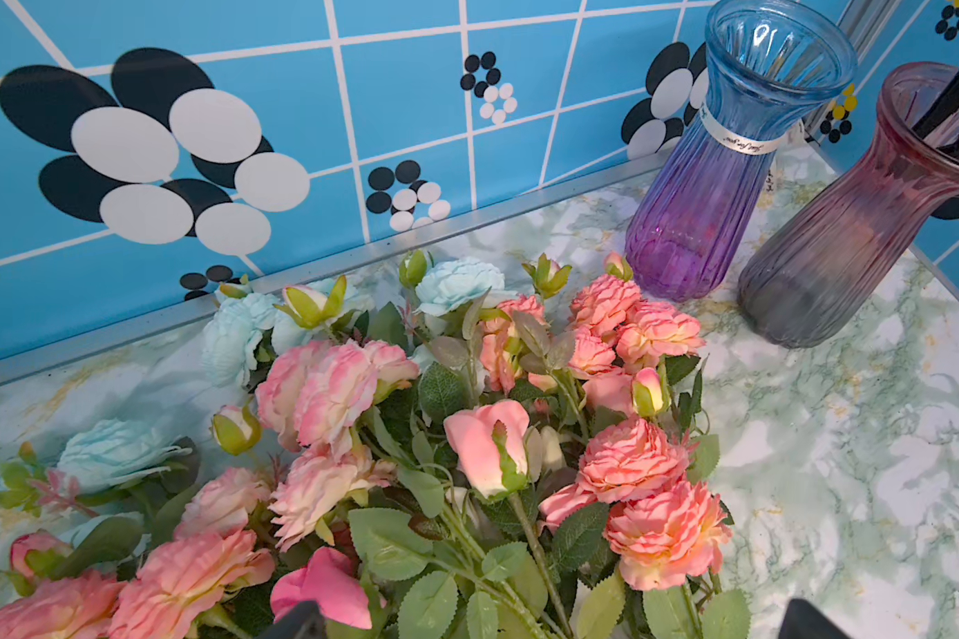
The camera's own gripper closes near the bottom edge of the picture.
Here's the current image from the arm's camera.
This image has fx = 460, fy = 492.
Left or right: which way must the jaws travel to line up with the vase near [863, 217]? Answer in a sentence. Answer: Relative to my fingers, the vase near [863, 217] is on my right.
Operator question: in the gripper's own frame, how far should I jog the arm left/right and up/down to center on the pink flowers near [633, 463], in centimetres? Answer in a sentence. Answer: The sideways and vertical offset from the gripper's axis to the pink flowers near [633, 463] is 5.9 cm to the right and 10.1 cm down.
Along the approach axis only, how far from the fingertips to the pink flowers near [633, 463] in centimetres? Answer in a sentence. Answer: The fingertips would draw level with the pink flowers near [633, 463] after a forward move of 17.7 cm.
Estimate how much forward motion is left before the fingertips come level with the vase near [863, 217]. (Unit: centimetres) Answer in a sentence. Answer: Measured along the approach axis, the fingertips are short of the vase near [863, 217] by 29.7 cm.
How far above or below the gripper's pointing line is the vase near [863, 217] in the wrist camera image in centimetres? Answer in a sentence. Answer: Relative to where the jaws point in the wrist view, the vase near [863, 217] is 2.1 cm up.
